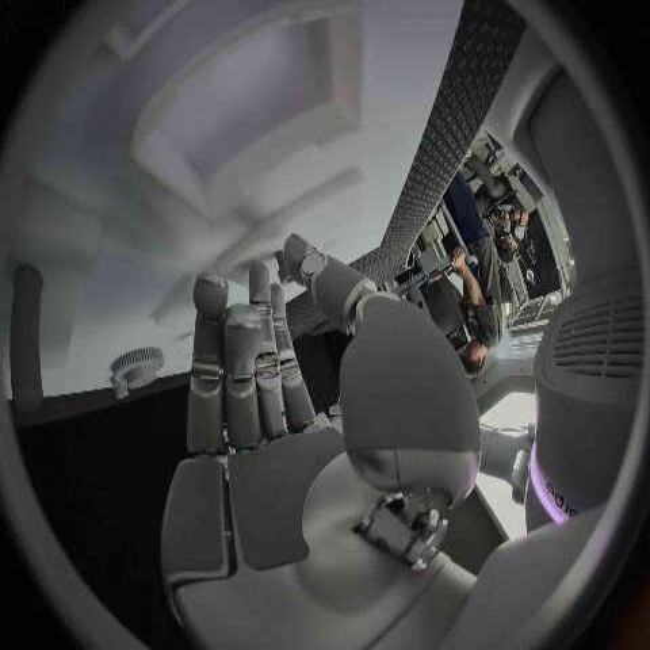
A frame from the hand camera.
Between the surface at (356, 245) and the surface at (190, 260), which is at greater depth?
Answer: the surface at (356, 245)
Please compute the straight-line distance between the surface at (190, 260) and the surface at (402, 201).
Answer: around 8.0 inches
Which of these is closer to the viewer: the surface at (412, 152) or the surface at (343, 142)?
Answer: the surface at (343, 142)
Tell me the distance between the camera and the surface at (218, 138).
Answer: around 1.8 inches
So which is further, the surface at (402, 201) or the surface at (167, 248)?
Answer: the surface at (402, 201)
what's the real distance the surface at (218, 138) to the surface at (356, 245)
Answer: around 7.1 inches
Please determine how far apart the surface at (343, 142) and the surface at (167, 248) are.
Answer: around 4.0 inches
